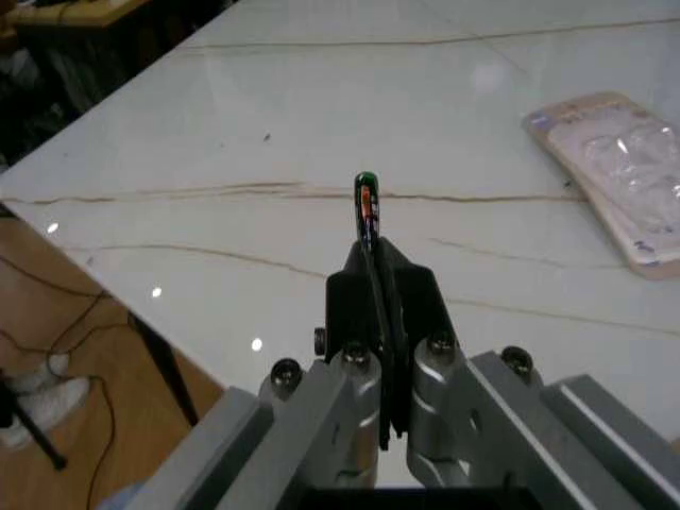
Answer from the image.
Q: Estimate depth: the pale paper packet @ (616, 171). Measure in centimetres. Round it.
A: 30 centimetres
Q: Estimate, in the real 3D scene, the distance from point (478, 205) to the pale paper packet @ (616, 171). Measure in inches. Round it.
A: 5 inches
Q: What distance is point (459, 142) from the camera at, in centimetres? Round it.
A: 38 centimetres
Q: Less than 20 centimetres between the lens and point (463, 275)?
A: no
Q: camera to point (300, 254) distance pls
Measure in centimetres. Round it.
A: 33 centimetres
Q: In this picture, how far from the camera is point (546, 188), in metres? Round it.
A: 0.32 metres
